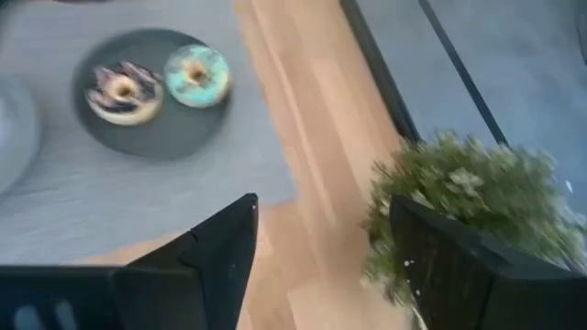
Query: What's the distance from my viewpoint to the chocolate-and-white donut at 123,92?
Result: It's roughly 14.4 inches from the lens.
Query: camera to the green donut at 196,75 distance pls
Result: Roughly 15.3 inches from the viewpoint.
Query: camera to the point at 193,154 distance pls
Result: Close to 15.3 inches.
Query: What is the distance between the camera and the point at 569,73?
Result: Around 68.4 inches.
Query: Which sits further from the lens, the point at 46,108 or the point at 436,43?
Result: That's the point at 436,43.
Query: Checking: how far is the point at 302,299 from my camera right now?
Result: Maybe 14.2 inches.
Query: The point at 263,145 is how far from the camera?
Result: Around 16.3 inches.
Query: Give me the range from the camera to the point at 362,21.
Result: The camera is 20.0 inches from the point at 362,21.
